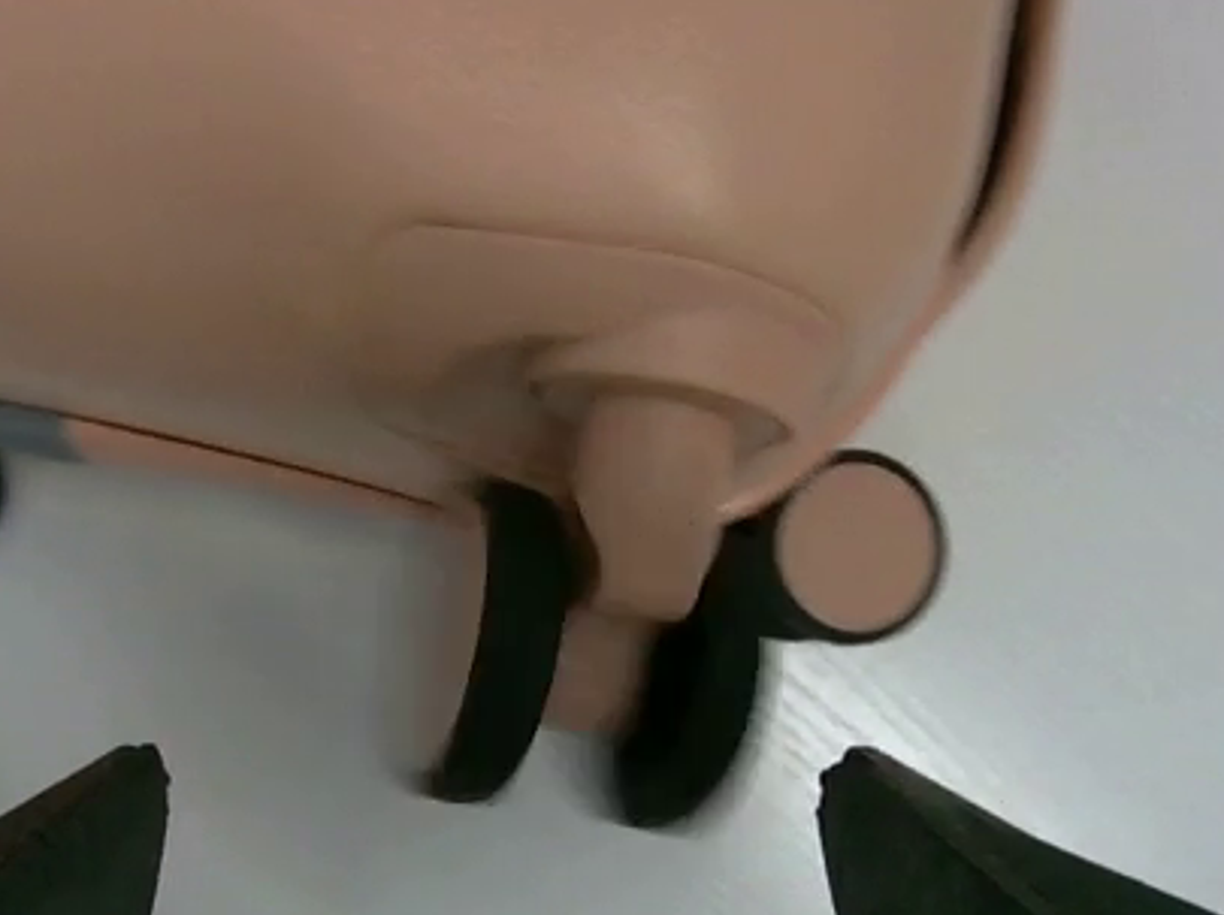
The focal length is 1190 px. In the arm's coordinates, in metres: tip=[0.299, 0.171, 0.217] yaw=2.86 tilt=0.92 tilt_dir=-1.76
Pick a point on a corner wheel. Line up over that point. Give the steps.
Corner wheel: at (569, 647)
Going straight down, the gripper lands at: (520, 754)
Offset right in the image ~ 0.007 m
Offset up in the image ~ 0.017 m
Image right, in the arm's axes = (cos(yaw), sin(yaw)) = (cos(2.86), sin(2.86)) = (-0.961, 0.278)
Image up, in the arm's axes = (-sin(yaw), cos(yaw)) = (-0.278, -0.961)
Move = offset right * image right + offset up * image up = 0.007 * (-0.961, 0.278) + 0.017 * (-0.278, -0.961) = (-0.011, -0.014) m
New position = tip + move = (0.299, 0.171) + (-0.011, -0.014) = (0.288, 0.157) m
Length of the move = sqrt((-0.011)**2 + (-0.014)**2) = 0.018 m
Already lined up (within 0.02 m)? 0.018 < 0.02, so yes
